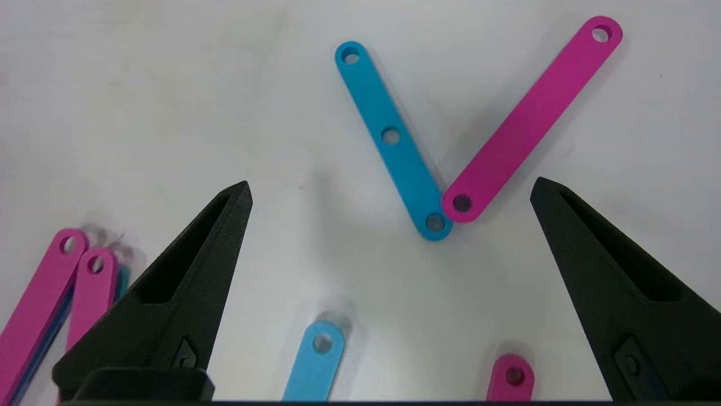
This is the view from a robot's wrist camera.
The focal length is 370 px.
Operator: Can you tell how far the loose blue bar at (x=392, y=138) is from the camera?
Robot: I'd say 7.7 in.
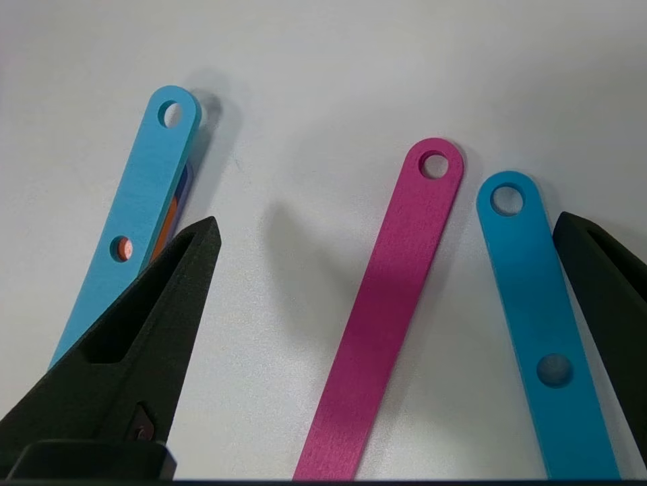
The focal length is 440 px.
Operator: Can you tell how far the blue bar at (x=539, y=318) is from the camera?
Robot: I'd say 4.8 in.
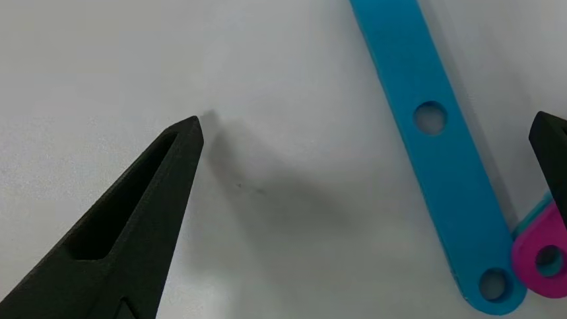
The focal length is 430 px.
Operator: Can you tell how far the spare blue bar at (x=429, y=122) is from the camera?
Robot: I'd say 4.9 in.
